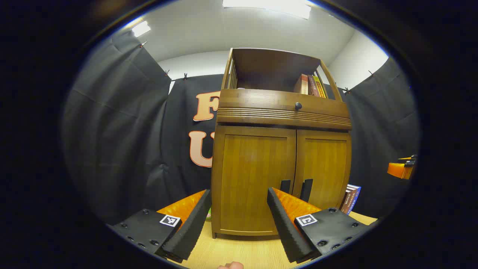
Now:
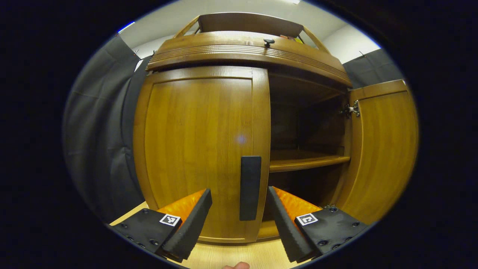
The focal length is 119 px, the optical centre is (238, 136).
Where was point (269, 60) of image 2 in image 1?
[297, 124]
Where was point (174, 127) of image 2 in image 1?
[243, 165]
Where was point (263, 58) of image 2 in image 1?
[294, 122]
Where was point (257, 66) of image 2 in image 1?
[289, 127]
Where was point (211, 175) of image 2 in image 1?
[262, 191]
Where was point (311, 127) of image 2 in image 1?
hidden
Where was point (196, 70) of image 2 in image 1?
[254, 130]
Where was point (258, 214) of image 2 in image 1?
hidden
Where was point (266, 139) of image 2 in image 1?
[293, 171]
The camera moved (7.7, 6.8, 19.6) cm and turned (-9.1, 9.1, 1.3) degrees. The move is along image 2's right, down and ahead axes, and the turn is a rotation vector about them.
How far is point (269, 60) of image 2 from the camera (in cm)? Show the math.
Same point in image 1: (297, 124)
Lens distortion: too large to triangulate
Estimated depth: about 20.0 cm
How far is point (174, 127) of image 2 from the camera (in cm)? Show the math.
Same point in image 1: (243, 165)
Lens distortion: too large to triangulate
Estimated depth: about 20.5 cm
